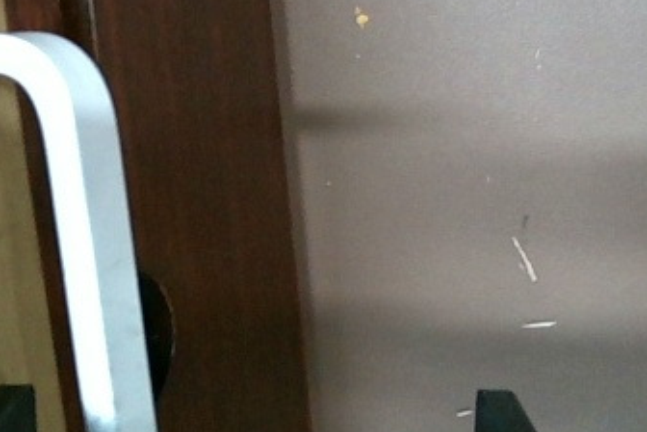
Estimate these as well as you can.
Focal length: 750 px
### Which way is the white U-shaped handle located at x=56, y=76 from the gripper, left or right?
left

